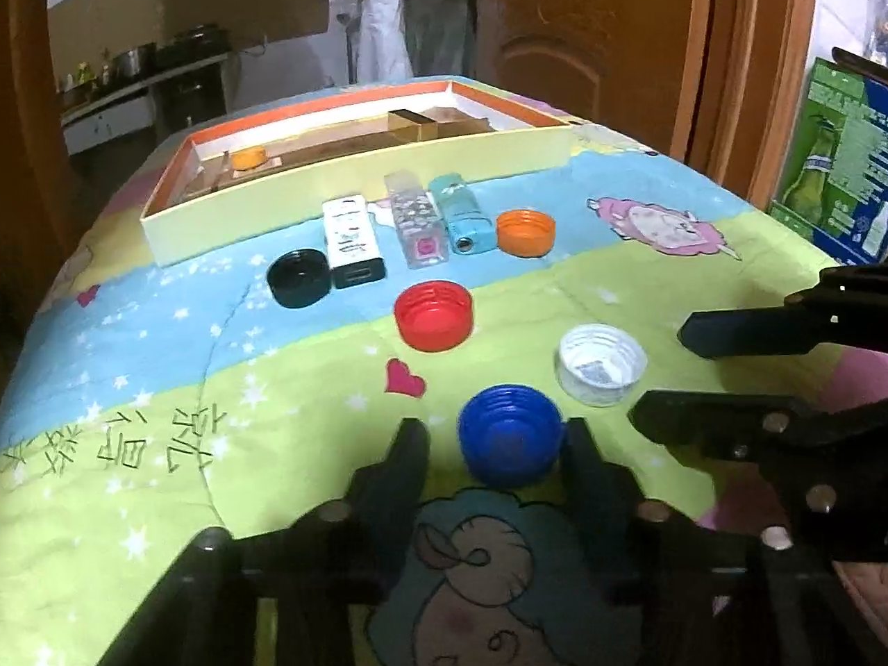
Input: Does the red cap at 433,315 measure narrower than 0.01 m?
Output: No
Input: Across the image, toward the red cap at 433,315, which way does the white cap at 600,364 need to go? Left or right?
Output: Left
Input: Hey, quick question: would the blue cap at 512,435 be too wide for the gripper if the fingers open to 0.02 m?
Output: Yes
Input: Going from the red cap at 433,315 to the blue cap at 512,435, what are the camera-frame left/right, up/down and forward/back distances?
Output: 0.029 m right, then 0.035 m down, then 0.042 m back
